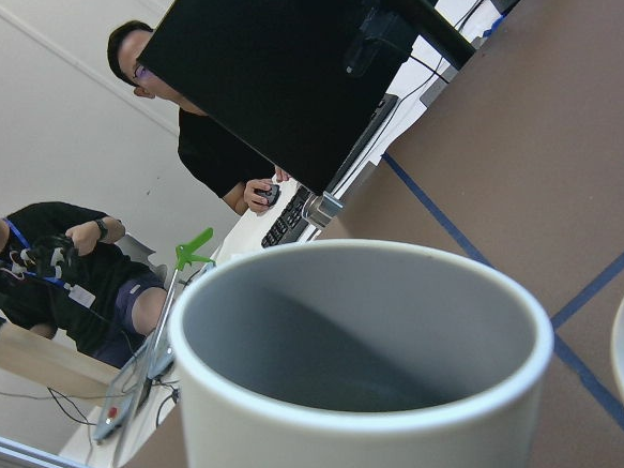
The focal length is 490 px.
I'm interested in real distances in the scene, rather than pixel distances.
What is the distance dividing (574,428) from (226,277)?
28.9 cm

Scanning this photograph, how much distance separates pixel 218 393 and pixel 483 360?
0.08 meters

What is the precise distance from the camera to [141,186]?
258.7 cm

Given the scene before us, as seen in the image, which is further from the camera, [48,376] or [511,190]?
[48,376]

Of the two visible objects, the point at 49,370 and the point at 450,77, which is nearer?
the point at 450,77

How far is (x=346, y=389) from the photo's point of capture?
15.6 cm

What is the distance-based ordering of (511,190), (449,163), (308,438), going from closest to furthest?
1. (308,438)
2. (511,190)
3. (449,163)

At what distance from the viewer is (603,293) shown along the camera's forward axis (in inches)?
13.80

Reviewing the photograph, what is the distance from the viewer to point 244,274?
0.14 meters

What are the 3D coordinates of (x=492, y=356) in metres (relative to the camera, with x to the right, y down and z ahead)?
(0.048, 0.032, 0.131)

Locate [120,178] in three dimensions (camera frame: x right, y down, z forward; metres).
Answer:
(-0.991, -0.288, 2.548)

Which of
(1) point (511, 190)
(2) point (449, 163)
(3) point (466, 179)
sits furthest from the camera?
(2) point (449, 163)

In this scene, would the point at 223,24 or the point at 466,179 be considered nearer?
the point at 466,179

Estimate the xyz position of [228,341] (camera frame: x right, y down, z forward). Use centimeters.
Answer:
(-2.3, 2.9, 13.5)

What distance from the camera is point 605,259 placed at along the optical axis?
364 mm

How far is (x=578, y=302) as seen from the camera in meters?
0.36

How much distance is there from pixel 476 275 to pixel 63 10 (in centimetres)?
256.0

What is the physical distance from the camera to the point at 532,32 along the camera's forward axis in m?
0.59

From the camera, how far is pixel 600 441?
0.30m

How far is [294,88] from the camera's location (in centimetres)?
71.0

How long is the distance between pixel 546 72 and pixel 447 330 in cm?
49.0

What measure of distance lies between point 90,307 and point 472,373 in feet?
6.23

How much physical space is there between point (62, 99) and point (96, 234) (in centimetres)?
91.2
